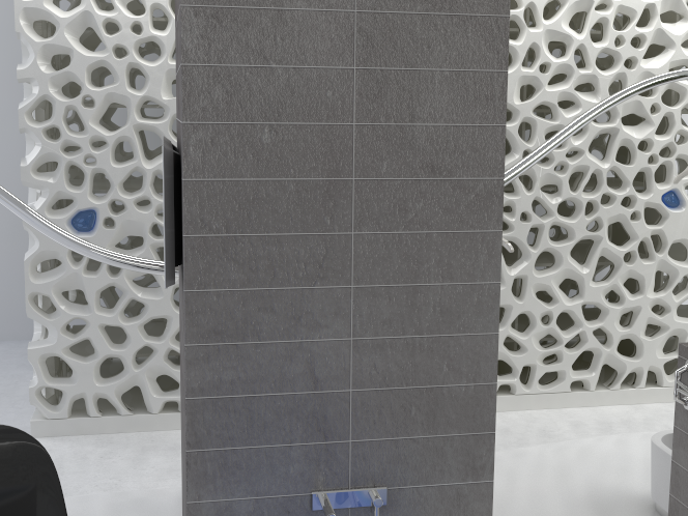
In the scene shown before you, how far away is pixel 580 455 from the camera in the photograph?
4.57m

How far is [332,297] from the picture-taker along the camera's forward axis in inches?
89.6

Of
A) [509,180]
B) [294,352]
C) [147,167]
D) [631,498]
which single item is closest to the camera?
[294,352]

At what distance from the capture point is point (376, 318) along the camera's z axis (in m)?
2.31

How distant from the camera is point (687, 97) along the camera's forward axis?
5583 mm

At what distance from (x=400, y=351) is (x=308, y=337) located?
0.79ft

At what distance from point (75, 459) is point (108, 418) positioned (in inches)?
16.0

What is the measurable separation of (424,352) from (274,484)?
502 millimetres

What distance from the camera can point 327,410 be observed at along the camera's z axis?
2.32 metres

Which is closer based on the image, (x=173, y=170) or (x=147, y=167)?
(x=173, y=170)

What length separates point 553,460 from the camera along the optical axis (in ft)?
14.8

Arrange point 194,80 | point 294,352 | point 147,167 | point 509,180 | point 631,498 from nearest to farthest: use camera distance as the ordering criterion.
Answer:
point 194,80 < point 294,352 < point 631,498 < point 509,180 < point 147,167

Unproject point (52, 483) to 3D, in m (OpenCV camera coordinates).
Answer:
(-0.78, 0.60, 2.48)

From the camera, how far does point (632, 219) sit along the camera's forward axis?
5.77 metres

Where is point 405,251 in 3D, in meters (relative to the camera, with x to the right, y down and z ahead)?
(0.15, -0.02, 2.29)

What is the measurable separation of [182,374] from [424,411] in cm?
68

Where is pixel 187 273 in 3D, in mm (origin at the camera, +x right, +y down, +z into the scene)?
(-375, 36, 2197)

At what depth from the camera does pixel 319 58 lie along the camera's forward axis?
218 cm

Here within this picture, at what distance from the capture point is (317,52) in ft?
7.13

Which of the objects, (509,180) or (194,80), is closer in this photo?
(194,80)

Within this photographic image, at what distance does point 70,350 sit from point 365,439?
128 inches

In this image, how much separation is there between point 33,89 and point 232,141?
313 cm

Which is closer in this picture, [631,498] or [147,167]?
[631,498]
